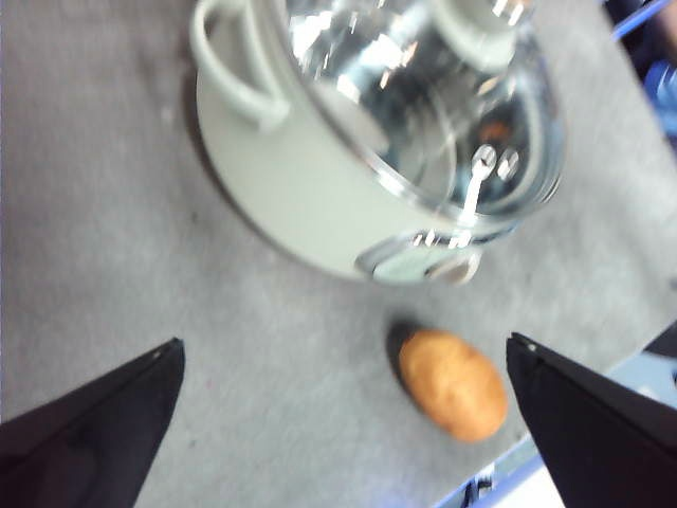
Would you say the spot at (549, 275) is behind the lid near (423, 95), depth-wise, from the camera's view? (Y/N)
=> Y
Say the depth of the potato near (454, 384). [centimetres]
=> 36.0 cm
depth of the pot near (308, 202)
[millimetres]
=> 279 mm
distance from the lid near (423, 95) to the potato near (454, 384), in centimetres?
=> 25.1 cm
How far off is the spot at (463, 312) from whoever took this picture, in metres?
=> 0.447 m
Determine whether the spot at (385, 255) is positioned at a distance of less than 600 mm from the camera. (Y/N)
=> Y
